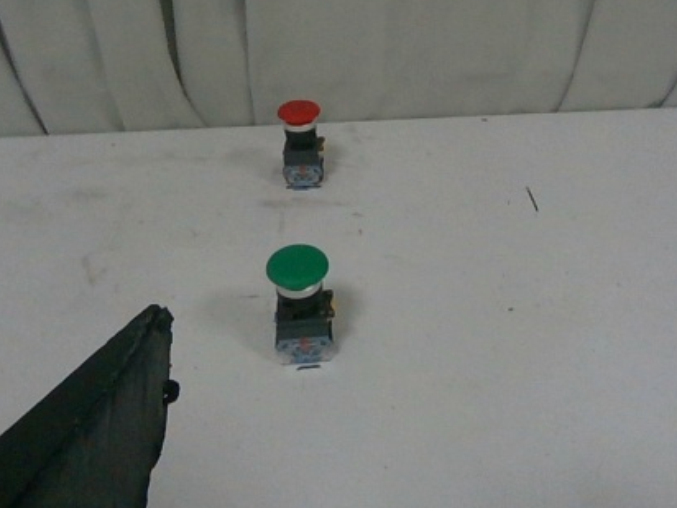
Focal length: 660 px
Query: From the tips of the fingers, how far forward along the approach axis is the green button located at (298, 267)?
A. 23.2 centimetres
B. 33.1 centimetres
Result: A.
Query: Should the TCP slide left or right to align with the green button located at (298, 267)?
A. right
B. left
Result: B.
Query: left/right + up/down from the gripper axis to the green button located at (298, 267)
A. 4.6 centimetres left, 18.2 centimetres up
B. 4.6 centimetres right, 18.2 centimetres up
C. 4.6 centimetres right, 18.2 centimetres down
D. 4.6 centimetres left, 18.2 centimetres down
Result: D.
